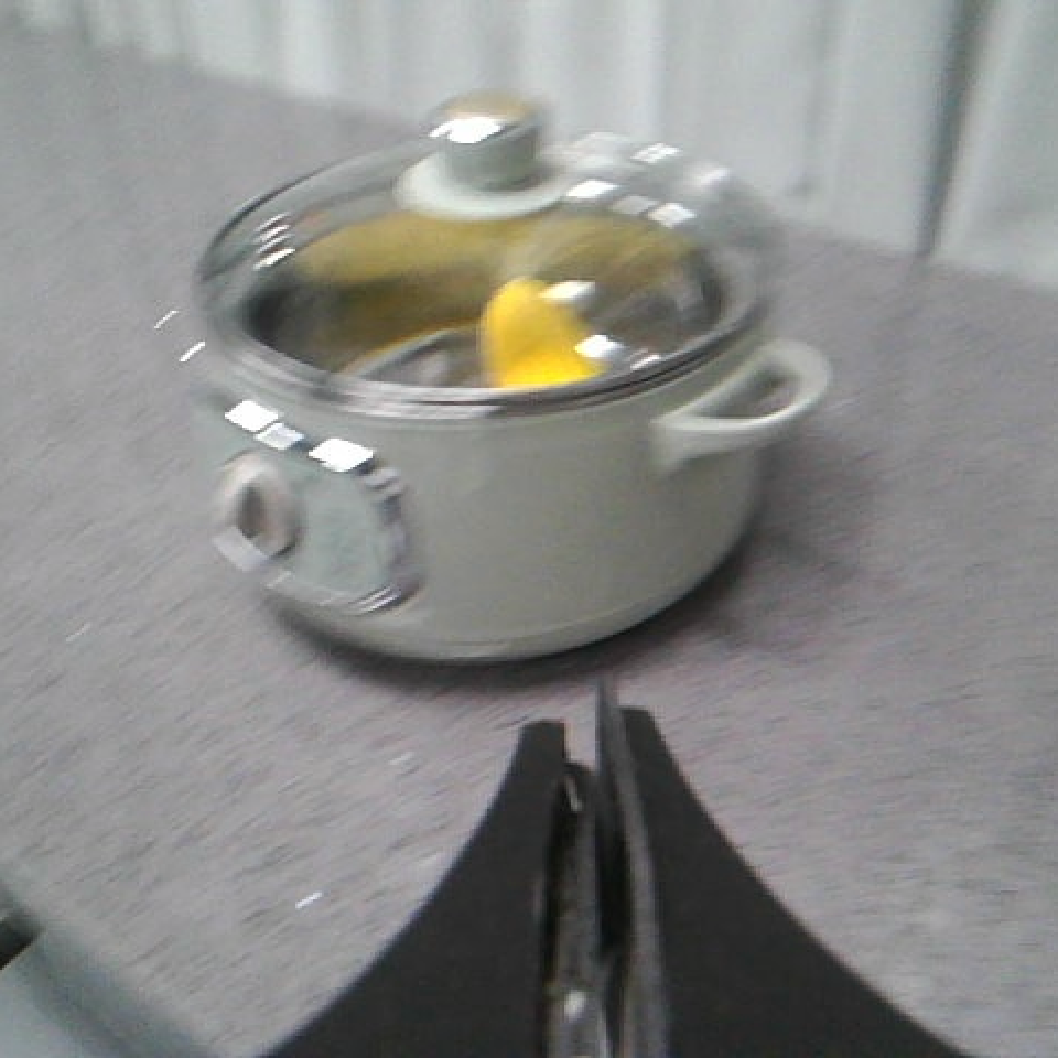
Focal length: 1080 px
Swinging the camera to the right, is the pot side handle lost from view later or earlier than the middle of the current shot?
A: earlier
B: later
B: later

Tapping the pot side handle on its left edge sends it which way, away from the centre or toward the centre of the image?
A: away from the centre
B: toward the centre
A: away from the centre

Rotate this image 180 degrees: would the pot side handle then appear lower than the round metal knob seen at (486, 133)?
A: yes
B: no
B: no

